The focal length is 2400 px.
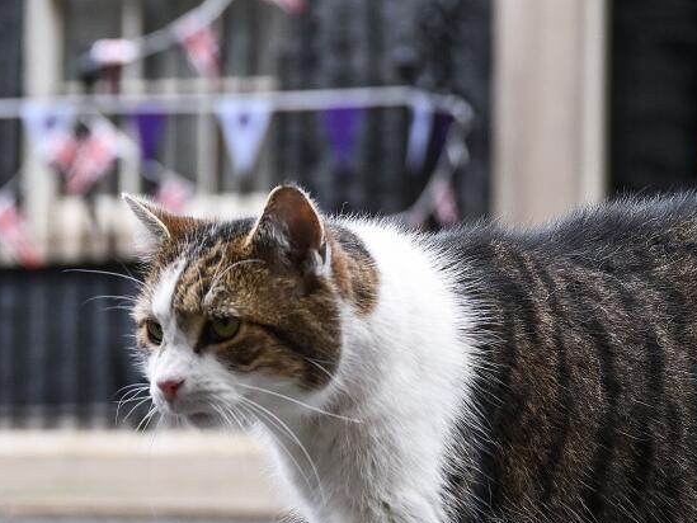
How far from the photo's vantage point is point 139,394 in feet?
12.4

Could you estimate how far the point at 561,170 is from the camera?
11.4 m

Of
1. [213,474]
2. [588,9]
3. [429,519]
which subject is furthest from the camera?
[588,9]

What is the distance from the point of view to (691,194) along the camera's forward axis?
13.2 feet

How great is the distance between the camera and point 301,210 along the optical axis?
3262 mm

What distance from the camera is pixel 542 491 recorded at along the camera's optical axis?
3430 millimetres

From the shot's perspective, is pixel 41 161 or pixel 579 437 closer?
pixel 579 437

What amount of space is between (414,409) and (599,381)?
37cm

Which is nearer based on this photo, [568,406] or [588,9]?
[568,406]

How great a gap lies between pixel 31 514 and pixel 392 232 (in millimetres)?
6336

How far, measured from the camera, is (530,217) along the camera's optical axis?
11.3 metres

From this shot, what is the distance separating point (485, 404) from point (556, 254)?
0.44 m

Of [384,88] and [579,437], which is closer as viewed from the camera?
[579,437]

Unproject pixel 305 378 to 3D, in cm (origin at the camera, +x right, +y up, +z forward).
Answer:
(-6, -16, 328)

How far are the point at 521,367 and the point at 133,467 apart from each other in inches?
266

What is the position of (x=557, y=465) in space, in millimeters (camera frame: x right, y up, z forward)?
(302, -294, 3451)

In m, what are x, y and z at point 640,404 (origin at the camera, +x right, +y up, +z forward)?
(0.43, -0.21, 3.53)

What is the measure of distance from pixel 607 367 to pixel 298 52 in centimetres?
848

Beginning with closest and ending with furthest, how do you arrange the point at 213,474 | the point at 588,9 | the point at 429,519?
the point at 429,519
the point at 213,474
the point at 588,9

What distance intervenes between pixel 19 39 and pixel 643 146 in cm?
320

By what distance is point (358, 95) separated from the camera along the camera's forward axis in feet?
35.9

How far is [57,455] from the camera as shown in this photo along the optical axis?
33.5ft

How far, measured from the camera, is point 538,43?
11.5 metres
